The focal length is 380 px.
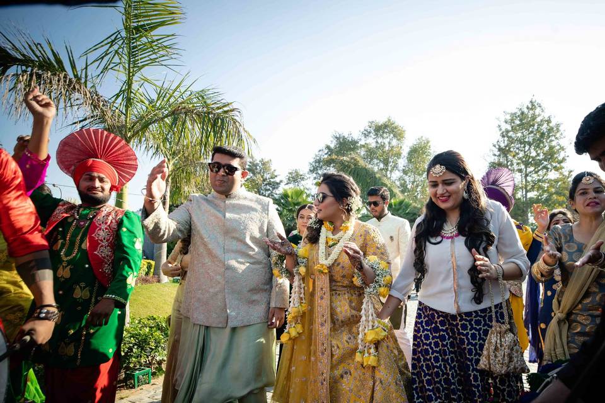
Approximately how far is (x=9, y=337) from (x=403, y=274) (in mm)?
3019

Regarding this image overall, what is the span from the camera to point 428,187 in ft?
10.2

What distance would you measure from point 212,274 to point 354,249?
1342 mm

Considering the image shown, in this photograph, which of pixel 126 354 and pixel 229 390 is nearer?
pixel 229 390

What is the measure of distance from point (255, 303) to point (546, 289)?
328cm

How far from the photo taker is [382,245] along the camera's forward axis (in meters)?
3.39

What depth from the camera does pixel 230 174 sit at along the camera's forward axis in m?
3.66

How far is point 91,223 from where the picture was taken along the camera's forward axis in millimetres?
2947

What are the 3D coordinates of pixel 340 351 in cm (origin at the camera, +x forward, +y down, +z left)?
(306, 121, -31)

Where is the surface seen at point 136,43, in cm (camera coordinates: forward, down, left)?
(553, -231, 243)

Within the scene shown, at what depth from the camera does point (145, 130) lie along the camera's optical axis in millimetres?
5895

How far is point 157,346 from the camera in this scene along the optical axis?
17.5ft

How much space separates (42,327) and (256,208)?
213 centimetres

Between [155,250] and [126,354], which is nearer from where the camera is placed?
[126,354]

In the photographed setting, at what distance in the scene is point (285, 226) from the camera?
772 inches

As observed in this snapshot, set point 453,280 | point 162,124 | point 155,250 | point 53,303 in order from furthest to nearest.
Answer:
point 155,250 → point 162,124 → point 453,280 → point 53,303

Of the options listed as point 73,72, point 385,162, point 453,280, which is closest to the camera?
point 453,280

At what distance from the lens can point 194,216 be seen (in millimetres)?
3656

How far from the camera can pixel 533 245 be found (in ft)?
17.0

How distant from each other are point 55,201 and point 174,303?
1.79 m

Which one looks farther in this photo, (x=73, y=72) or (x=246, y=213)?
(x=73, y=72)

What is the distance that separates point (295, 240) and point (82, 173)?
3.60 metres

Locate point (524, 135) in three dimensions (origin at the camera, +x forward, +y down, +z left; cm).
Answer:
(2580, -455, -1519)
